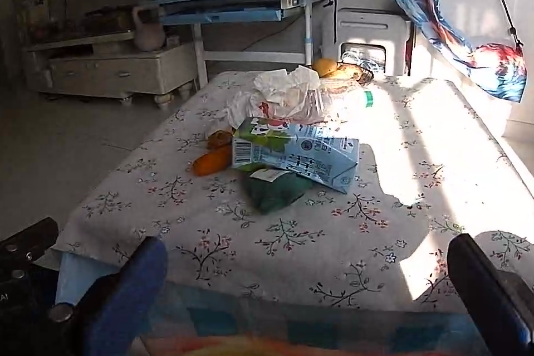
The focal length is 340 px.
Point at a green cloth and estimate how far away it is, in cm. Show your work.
Pixel: (277, 194)
Opposite edges: (274, 170), (282, 207)
Span in pixels = √((282 - 274)² + (207 - 170)²) = 38 px
True span ≈ 3.5 cm
Distance from the camera = focal length · true span / span in pixels = 340 · 3.5 / 38 = 31.3 cm
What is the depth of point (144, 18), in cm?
152.4
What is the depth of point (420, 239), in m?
0.26
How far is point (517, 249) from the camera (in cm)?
23.2
